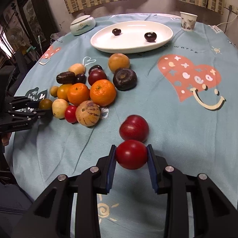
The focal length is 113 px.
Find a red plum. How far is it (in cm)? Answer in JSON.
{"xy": [134, 128], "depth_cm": 14.1}
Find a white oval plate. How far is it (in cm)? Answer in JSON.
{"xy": [104, 39], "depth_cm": 30.1}
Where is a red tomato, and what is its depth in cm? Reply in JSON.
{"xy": [131, 155], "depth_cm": 10.4}
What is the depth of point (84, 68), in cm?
23.9
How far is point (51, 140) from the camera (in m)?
0.178
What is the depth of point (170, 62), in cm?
22.3
